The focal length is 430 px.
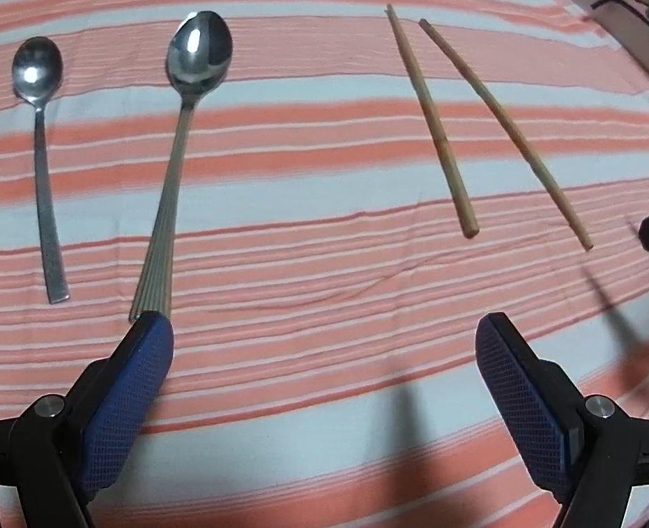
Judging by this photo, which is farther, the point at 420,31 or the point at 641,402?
the point at 420,31

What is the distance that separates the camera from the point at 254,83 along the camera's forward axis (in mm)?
238

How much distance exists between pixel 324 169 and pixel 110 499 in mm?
174

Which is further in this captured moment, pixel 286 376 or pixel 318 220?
pixel 318 220

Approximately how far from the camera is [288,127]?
0.222 meters

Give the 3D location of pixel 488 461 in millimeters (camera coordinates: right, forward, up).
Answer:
(61, 143, -77)

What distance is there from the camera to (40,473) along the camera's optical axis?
5.6 centimetres

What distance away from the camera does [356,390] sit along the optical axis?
154 millimetres

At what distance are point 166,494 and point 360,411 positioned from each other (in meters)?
0.074

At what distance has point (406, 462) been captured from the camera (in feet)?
0.463

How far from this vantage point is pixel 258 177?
0.200 metres

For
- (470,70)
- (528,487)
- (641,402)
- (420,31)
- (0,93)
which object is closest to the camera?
(528,487)

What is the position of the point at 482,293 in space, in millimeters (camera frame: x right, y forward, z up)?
(71, 186, -15)

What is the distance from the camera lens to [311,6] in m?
0.302

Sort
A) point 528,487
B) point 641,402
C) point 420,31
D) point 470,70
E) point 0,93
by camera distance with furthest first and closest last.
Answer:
1. point 420,31
2. point 470,70
3. point 0,93
4. point 641,402
5. point 528,487

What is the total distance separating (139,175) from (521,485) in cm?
21.3

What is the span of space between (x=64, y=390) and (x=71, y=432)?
8.1 cm

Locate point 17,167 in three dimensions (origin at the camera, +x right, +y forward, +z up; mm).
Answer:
(-159, 177, 44)

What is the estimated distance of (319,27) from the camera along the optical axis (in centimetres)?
28.4

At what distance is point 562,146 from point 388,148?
0.139 metres

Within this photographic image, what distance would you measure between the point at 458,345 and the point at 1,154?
24.5 centimetres

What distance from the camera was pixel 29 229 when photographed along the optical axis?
0.162 meters

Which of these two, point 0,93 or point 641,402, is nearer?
point 641,402
